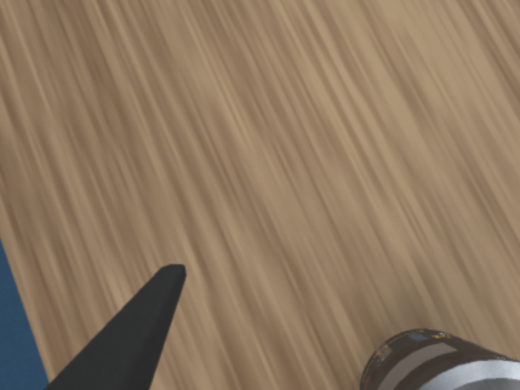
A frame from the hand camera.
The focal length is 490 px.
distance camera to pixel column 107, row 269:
26.0cm
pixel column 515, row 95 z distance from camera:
27.4cm
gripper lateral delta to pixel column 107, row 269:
left: 12.5cm
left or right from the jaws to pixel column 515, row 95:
right
